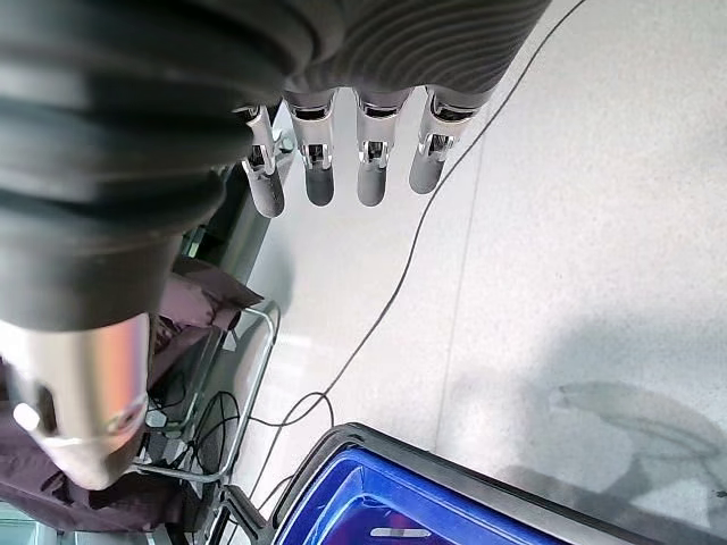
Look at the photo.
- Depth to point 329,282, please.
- 1036 mm or so.
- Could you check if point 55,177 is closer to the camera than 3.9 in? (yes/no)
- yes
